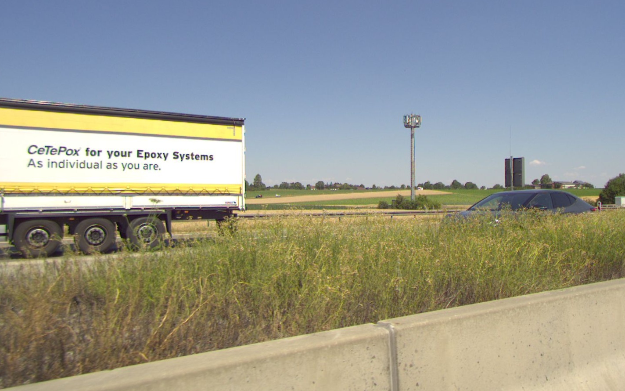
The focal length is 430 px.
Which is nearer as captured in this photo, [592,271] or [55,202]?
[592,271]

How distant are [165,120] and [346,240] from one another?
10.7m

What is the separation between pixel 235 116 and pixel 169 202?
11.0ft

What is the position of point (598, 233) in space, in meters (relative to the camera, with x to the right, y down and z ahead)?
(2.92, 0.37, 4.31)

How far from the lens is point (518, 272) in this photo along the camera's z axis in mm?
2887

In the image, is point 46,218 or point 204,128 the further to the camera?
point 204,128

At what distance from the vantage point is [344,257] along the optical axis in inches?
123

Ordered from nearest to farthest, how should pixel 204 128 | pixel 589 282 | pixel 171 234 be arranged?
pixel 589 282 < pixel 171 234 < pixel 204 128

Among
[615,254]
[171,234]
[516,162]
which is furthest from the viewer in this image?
[516,162]

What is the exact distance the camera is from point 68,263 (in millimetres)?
9507

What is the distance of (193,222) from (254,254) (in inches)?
23.8

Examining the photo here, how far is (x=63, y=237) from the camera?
3124 mm

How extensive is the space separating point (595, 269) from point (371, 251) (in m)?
2.44

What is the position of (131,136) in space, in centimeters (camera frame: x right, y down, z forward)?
(-519, -163, 1262)

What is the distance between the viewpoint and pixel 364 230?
4.41m

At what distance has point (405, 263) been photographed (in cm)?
336

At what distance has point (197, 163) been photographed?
13.5 meters

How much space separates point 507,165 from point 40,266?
122 feet

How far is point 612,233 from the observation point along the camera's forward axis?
4.54 meters

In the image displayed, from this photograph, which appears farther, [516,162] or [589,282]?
[516,162]

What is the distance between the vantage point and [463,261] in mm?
3619

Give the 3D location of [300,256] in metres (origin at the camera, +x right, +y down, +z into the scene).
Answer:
(-0.10, 0.47, 3.48)

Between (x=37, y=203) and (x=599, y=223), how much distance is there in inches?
487
